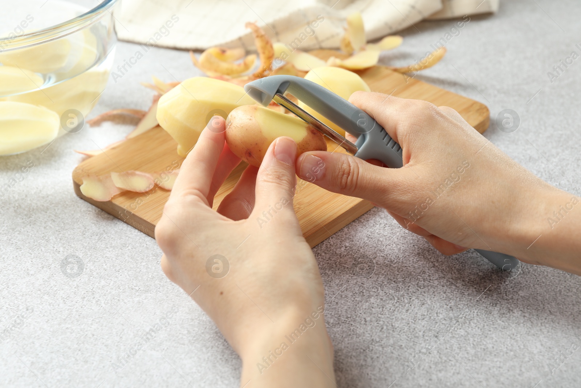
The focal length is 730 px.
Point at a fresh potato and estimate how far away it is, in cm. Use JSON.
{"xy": [265, 131], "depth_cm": 41.0}
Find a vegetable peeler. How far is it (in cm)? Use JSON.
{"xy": [346, 122], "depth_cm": 41.0}
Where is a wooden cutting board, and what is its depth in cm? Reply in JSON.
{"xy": [308, 197], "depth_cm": 45.8}
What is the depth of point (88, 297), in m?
0.41
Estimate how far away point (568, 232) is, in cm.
37.8
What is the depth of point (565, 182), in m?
0.47
